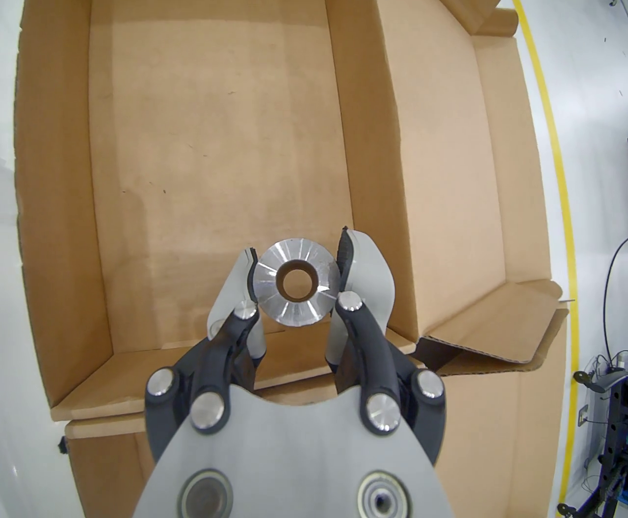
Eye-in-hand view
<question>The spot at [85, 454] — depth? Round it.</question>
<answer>The spot at [85, 454] sits 0.12 m from the camera.</answer>
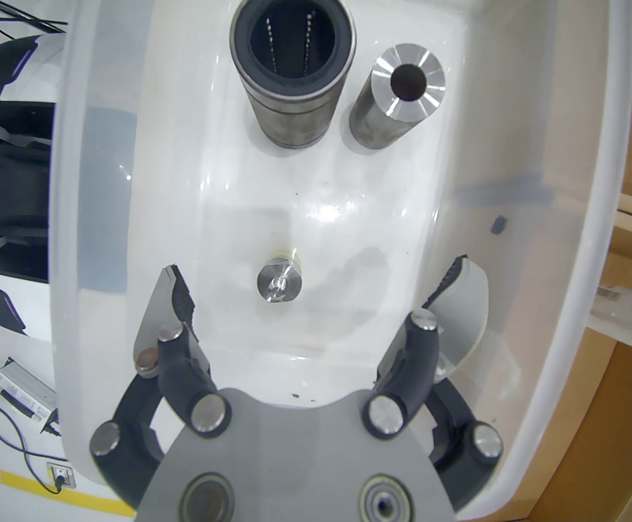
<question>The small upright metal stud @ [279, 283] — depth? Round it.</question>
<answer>The small upright metal stud @ [279, 283] sits 0.13 m from the camera.</answer>
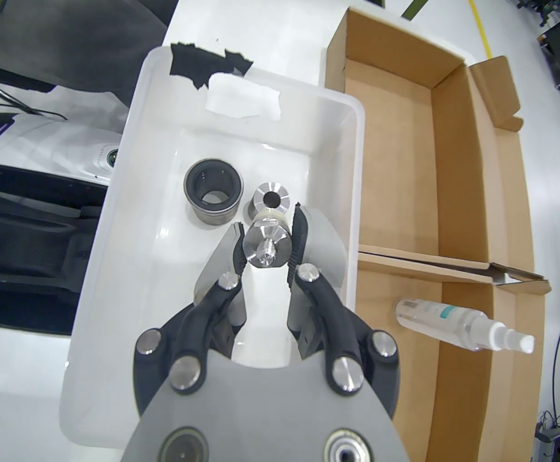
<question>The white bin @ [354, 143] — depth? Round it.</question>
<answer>The white bin @ [354, 143] sits 0.20 m from the camera.</answer>
